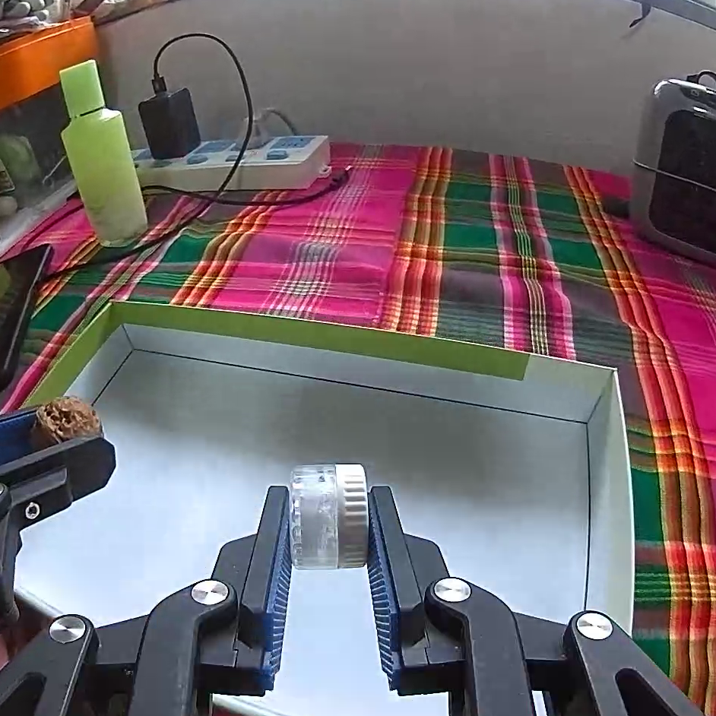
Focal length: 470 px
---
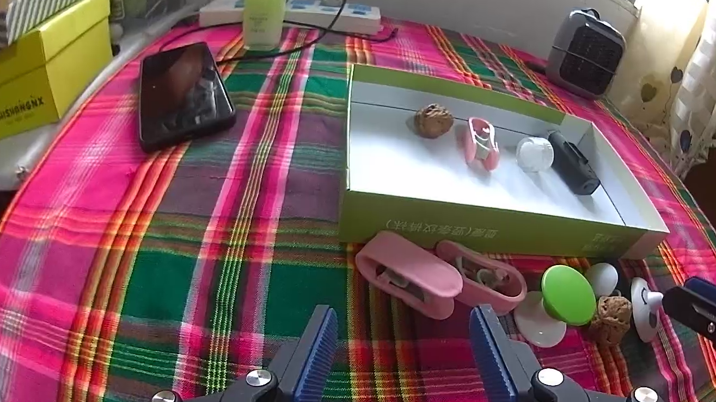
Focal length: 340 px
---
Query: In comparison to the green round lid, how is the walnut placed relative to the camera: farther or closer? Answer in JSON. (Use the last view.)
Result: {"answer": "farther"}
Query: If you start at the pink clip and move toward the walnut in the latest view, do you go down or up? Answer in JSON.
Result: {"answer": "up"}
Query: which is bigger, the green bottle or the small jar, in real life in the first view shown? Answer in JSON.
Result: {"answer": "green bottle"}
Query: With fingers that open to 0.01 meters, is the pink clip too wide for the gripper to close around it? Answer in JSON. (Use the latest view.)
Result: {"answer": true}
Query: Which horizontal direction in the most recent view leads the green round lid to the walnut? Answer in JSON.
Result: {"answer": "left"}
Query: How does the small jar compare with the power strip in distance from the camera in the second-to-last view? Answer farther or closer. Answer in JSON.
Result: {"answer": "closer"}
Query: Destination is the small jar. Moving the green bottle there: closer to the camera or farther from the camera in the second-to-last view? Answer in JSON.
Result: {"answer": "closer"}
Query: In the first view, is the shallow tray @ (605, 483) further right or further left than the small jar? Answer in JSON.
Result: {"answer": "right"}
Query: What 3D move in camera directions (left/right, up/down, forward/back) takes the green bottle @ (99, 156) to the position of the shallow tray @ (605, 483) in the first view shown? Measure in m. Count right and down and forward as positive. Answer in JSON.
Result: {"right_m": 0.268, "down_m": 0.204, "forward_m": -0.141}
